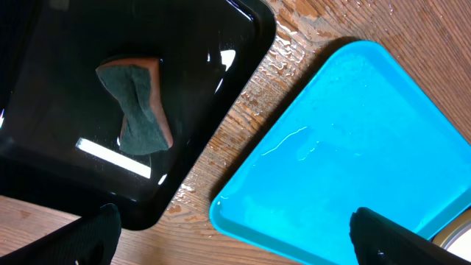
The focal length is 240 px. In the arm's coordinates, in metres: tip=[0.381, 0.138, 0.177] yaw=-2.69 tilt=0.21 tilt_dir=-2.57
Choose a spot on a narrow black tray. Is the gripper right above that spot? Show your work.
Narrow black tray: pixel (213, 81)
Spot straight below the gripper: (202, 95)
Error right in the image ≈ 0.012 m
Error up in the image ≈ 0.014 m
Image right, in the arm's axes = (cos(yaw), sin(yaw)) = (cos(-2.69), sin(-2.69)) = (-0.900, -0.436)
Image up, in the arm's axes = (-sin(yaw), cos(yaw)) = (0.436, -0.900)
Move = error right × image right + error up × image up = 0.012 × (-0.900, -0.436) + 0.014 × (0.436, -0.900) = (-0.005, -0.018) m
Target = tip + move = (0.381, 0.138) + (-0.005, -0.018) = (0.376, 0.120) m
Length of the move = √((-0.005)² + (-0.018)²) = 0.019 m
Lined up (within 0.02 m)? 0.019 < 0.02, so yes
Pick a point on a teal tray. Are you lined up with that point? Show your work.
Teal tray: pixel (353, 147)
Spot straight below the gripper: (202, 95)
Error right in the image ≈ 0.201 m
Error up in the image ≈ -0.083 m
Image right, in the arm's axes = (cos(yaw), sin(yaw)) = (cos(-2.69), sin(-2.69)) = (-0.900, -0.436)
Image up, in the arm's axes = (-sin(yaw), cos(yaw)) = (0.436, -0.900)
Move = error right × image right + error up × image up = 0.201 × (-0.900, -0.436) + (-0.083) × (0.436, -0.900) = (-0.217, -0.013) m
Target = tip + move = (0.381, 0.138) + (-0.217, -0.013) = (0.164, 0.125) m
Length of the move = √((-0.217)² + (-0.013)²) = 0.217 m
Lined up (within 0.02 m)? 0.217 ≥ 0.02, so no
